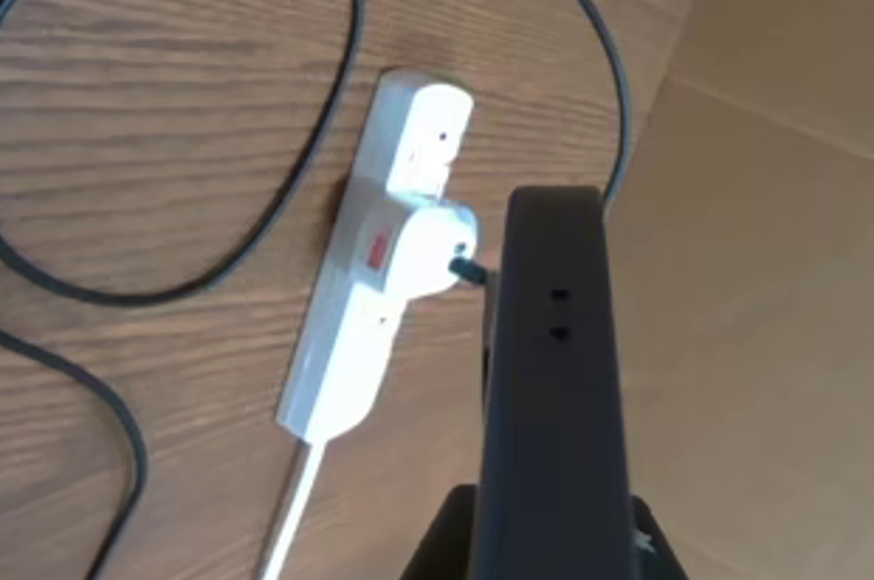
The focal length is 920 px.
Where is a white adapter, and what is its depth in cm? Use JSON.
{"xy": [401, 235], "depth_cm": 43.7}
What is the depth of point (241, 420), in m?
0.47
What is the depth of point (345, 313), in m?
0.47
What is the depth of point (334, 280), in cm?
47.1
